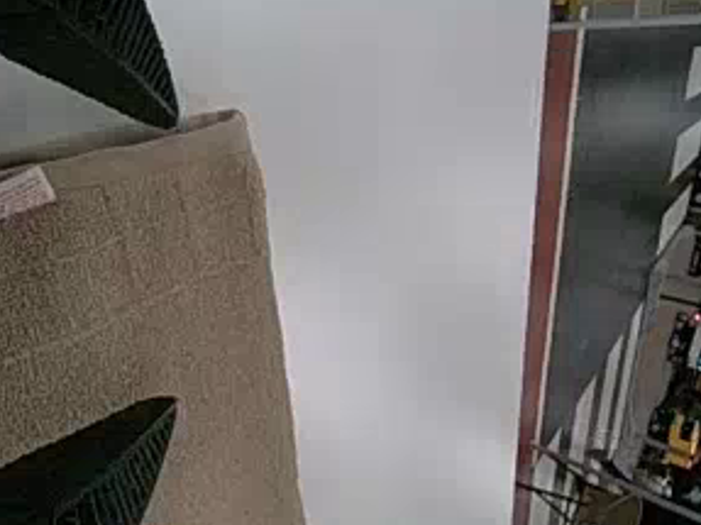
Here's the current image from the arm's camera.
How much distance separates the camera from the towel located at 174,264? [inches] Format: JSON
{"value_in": 9.5}
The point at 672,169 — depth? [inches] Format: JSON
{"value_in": 216.3}
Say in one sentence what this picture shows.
A beige-brown towel with a pale label lies on a smooth white or light grey surface, with two dark ridged gripper fingers reaching in from the left.
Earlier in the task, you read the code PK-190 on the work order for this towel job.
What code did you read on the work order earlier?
PK-190
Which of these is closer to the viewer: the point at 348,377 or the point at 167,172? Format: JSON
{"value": "point at 167,172"}
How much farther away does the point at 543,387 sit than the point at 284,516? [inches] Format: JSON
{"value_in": 124.5}
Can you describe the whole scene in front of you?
Your two dark, ridged gripper fingers come in from the left, over and beside a beige-brown cloth that looks like a towel with a pale label on it. The cloth lies on a plain white or light grey surface with a reddish-brown edge on the right. Beyond that edge is a dark grey area with white stripes, and a clutter of dark and yellow items at the lower right.
